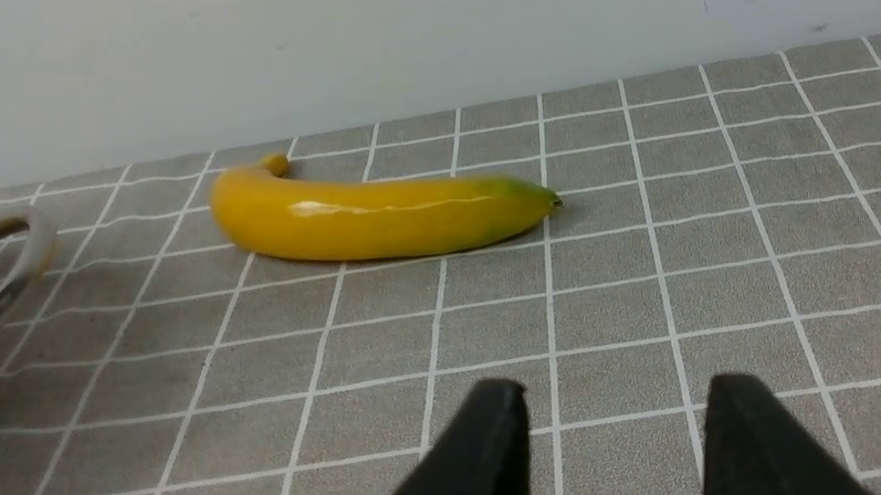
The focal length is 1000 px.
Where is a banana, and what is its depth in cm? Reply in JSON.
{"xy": [299, 220], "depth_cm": 46.1}
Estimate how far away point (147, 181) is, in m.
0.573
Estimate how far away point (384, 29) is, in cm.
56.6
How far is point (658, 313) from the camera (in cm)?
40.2
